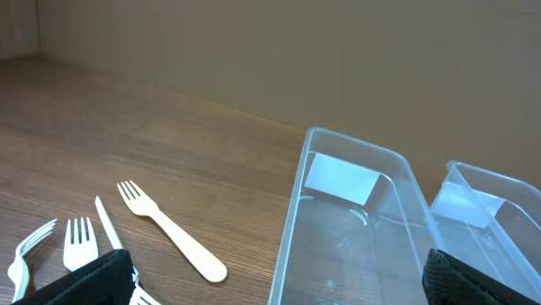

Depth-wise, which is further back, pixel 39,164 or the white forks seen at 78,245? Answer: pixel 39,164
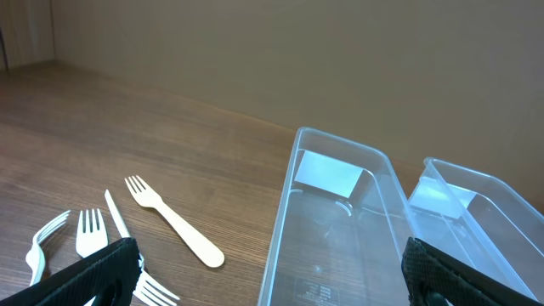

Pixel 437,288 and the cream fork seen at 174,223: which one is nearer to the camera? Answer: pixel 437,288
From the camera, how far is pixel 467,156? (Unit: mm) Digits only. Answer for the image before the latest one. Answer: 610
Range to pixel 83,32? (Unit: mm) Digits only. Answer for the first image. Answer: 607
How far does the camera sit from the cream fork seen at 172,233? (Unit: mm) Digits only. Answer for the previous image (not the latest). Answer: 311
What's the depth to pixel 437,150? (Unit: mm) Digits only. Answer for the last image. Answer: 621
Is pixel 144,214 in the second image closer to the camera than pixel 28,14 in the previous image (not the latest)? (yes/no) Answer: Yes
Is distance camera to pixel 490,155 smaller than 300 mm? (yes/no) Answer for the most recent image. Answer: No
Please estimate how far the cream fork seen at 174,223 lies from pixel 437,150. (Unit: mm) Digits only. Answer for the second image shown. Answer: 581
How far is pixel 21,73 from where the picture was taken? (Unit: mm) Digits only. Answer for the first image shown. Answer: 538
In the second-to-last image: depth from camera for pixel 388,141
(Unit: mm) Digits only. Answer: 620
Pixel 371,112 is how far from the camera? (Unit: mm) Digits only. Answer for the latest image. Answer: 597
